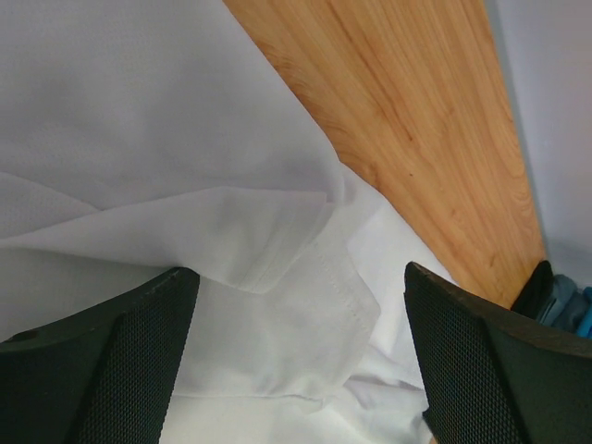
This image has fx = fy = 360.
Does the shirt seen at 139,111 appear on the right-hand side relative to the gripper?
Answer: nope
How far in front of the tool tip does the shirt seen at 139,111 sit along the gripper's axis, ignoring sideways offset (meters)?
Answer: Approximately 0.023 meters.
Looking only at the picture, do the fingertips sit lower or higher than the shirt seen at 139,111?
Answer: Lower.
